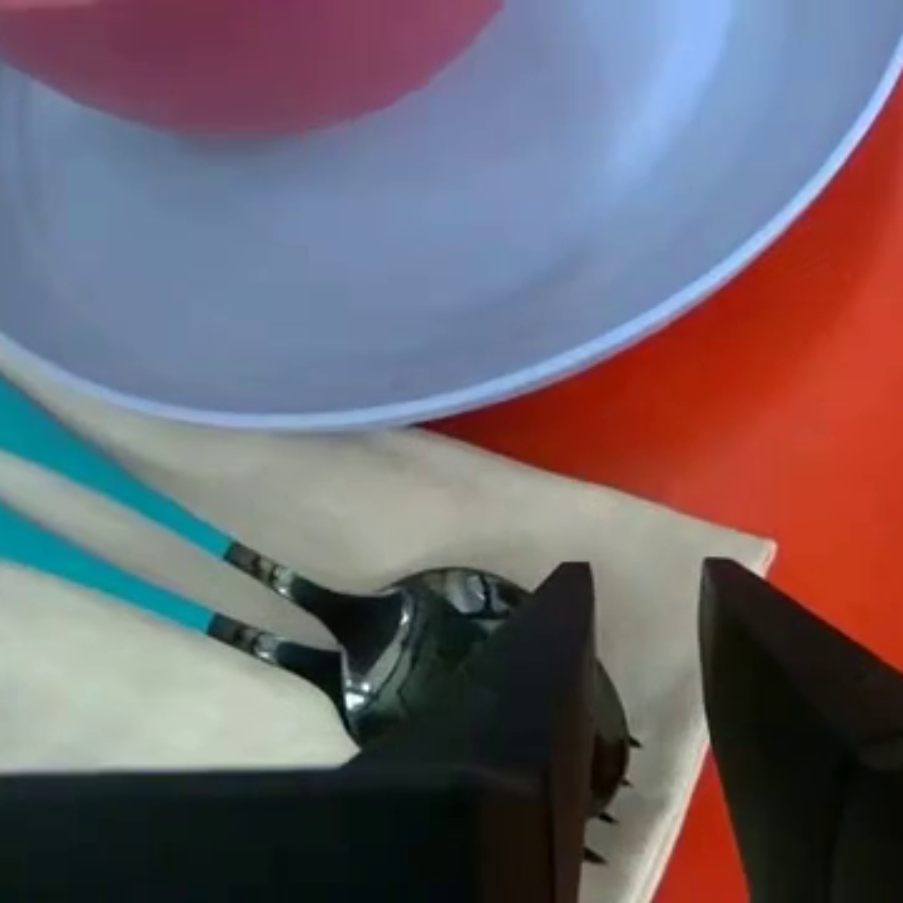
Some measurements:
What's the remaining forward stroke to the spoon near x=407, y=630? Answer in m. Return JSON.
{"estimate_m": 0.044}

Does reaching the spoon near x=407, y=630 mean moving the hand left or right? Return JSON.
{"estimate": "left"}

